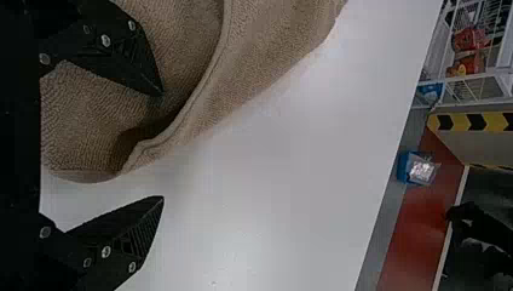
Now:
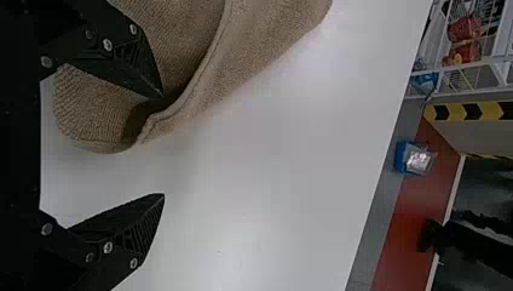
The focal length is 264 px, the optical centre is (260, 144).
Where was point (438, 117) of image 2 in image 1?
[442, 126]
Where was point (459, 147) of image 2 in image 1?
[462, 157]
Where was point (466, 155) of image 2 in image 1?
[470, 165]
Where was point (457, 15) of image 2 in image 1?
[461, 25]
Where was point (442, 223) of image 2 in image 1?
[445, 234]
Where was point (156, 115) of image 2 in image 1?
[145, 143]
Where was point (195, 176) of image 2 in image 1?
[189, 203]
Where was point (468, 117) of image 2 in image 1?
[472, 127]
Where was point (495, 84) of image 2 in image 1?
[500, 95]
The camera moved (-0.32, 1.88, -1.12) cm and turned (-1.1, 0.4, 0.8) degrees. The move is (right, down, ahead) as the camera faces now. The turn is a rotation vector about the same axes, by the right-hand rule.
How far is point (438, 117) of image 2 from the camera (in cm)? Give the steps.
Same point in image 1: (442, 126)
Lens distortion: small
Without the rotation = (442, 126) rotated by (1.1, -0.4, -0.8) degrees = (439, 118)
Parallax in x = 439 - 438 = 1 px, too small to triangulate
Depth ~ 199.7 cm
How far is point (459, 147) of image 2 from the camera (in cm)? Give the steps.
Same point in image 1: (462, 157)
Lens distortion: small
Without the rotation = (462, 157) rotated by (1.1, -0.4, -0.8) degrees = (459, 149)
Parallax in y = 149 - 147 = 2 px, too small to triangulate
Depth ~ 233.5 cm
